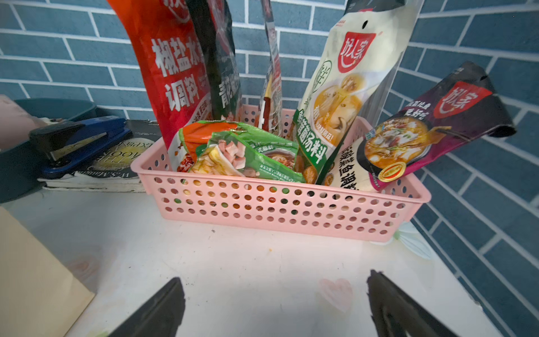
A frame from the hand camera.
### Along the approach vector, what's the offset from the TCP to the blue stapler at (x=70, y=142)?
Options: 0.22 m | 0.12 m
0.22 m

### Is the green packet at (x=229, y=157) sitting left or right of the fingertips?
Options: left | right
left

### Estimate depth: the pink basket at (x=251, y=202).
Options: 2.26 m | 0.23 m | 1.06 m | 0.50 m
0.23 m

### Compute the depth of the green packet at (x=229, y=157) in camera coordinates.
Options: 0.89 m | 0.19 m | 0.32 m | 0.53 m
0.19 m

### If I wanted my jaws lined up with the pink basket at (x=251, y=202), how far would I slide sideways?
Options: right by 0.03 m | left by 0.03 m
left by 0.03 m

